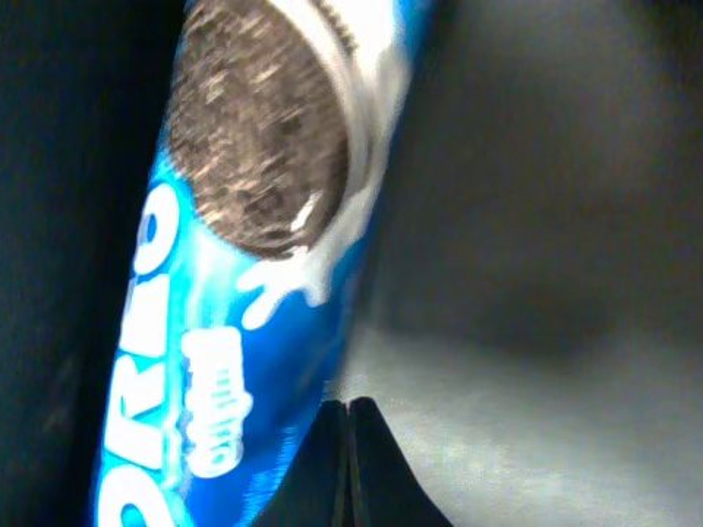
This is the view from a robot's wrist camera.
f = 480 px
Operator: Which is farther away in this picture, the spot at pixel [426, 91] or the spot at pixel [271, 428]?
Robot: spot at pixel [426, 91]
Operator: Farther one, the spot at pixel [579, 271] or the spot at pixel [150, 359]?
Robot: spot at pixel [579, 271]
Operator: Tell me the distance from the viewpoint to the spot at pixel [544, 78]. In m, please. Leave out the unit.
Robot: 0.108
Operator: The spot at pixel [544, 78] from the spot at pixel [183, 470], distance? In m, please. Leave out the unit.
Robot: 0.113
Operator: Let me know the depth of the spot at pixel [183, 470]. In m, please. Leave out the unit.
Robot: 0.091
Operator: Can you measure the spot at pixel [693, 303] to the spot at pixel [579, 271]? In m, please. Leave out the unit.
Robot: 0.026
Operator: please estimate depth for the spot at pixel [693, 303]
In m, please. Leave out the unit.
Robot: 0.109
